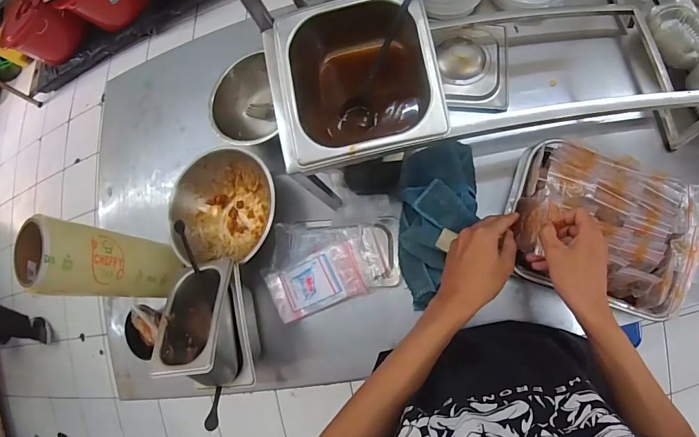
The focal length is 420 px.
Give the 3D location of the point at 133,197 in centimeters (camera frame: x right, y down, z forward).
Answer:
(-44.1, -5.1, 77.7)

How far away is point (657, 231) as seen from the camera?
48.3 centimetres

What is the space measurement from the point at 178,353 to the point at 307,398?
107.5 cm

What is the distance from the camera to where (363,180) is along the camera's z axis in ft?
2.034

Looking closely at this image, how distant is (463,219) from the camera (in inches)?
22.17

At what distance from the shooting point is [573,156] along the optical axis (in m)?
0.528

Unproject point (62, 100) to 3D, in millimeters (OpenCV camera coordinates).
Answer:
(-1889, -792, 2193)

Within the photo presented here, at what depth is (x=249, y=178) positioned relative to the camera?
70.8 centimetres

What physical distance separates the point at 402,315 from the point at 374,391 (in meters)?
0.223

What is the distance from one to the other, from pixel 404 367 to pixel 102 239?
1.445 feet

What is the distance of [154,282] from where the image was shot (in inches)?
25.47

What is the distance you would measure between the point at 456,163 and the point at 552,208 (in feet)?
0.607

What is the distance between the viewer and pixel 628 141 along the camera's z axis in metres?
0.624

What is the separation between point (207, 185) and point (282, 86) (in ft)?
1.062

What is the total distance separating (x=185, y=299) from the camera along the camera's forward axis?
23.36 inches

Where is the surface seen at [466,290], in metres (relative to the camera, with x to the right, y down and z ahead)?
(0.125, 0.077, 0.437)

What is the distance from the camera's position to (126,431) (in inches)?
63.30
